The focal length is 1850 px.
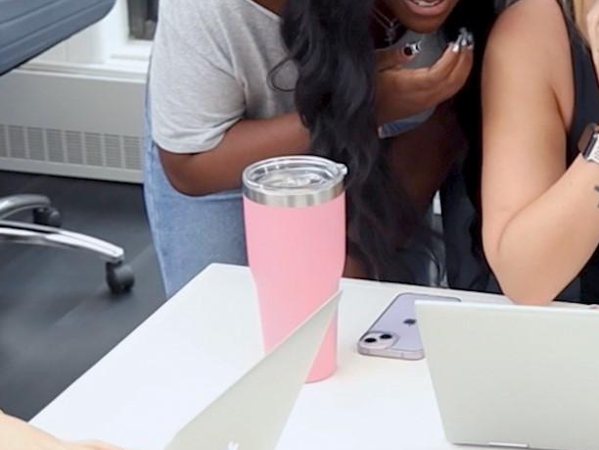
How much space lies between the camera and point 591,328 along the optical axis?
1538mm

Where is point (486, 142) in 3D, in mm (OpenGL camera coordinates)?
(211, 93, -2080)

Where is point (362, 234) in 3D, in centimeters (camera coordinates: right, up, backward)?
(7, -1, -220)

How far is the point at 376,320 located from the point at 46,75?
2.45 meters

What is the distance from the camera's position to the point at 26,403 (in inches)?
129

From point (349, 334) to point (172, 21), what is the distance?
21.4 inches

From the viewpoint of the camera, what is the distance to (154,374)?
1851 millimetres

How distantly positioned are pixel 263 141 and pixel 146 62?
6.97 ft

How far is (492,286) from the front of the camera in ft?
7.77

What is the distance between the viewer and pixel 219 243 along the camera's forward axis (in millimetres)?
2385

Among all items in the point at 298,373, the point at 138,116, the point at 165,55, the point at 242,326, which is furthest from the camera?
the point at 138,116

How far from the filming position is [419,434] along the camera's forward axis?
1.70m

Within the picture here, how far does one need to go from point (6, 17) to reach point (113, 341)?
2.05ft

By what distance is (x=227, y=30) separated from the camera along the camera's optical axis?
2.22m

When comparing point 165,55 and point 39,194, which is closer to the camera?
point 165,55

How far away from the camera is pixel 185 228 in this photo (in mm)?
2386

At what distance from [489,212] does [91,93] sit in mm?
2296

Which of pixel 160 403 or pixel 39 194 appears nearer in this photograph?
pixel 160 403

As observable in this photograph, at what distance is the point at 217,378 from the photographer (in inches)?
72.2

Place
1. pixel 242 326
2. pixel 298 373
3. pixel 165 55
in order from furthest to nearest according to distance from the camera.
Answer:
pixel 165 55 > pixel 242 326 > pixel 298 373

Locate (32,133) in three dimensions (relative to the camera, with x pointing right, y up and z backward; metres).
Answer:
(-0.60, 0.21, -4.34)

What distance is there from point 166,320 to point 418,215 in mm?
440

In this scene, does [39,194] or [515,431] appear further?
[39,194]
